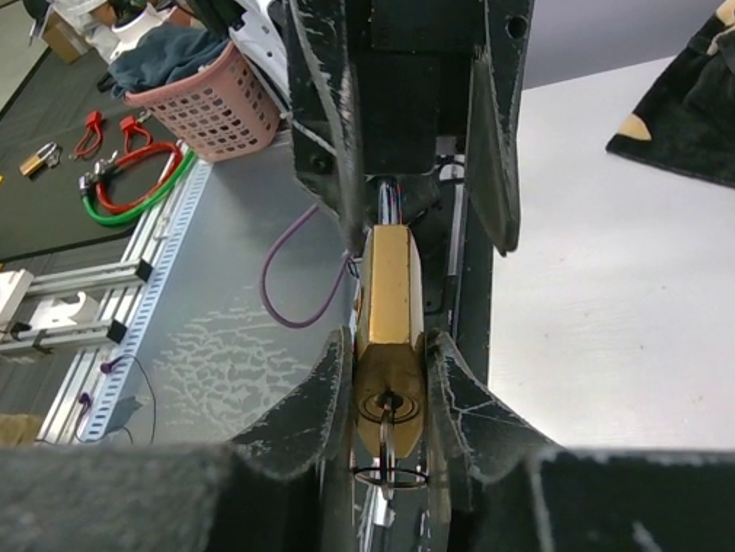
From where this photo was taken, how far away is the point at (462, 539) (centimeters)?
I'd estimate 5.7 cm.

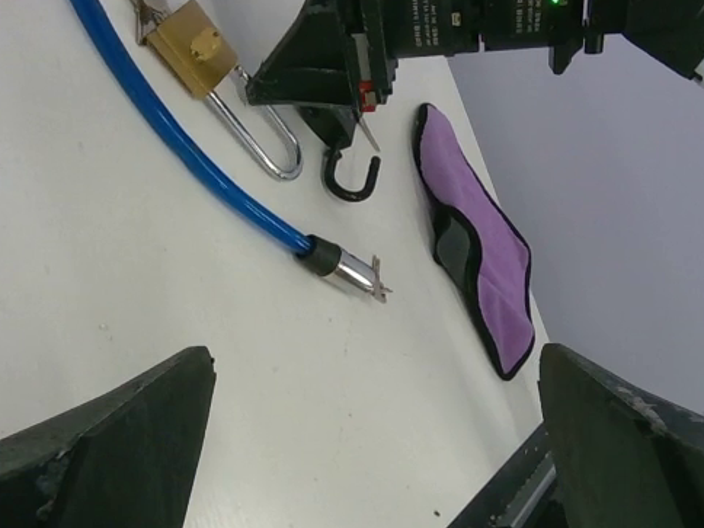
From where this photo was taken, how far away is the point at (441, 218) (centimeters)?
I'd estimate 56.2 cm.

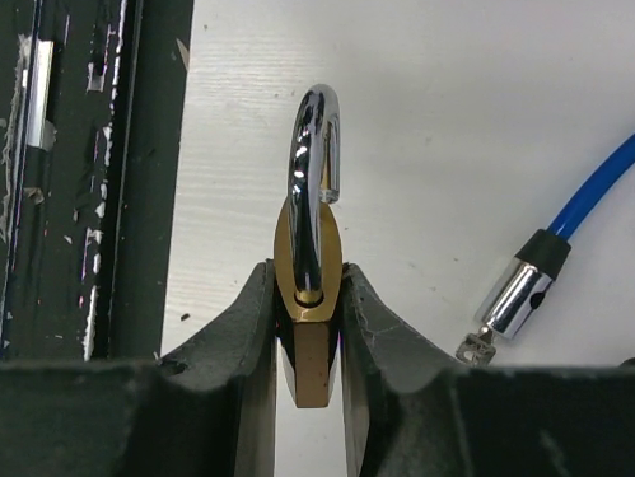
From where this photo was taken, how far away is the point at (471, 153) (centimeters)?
I'd estimate 28.2 cm.

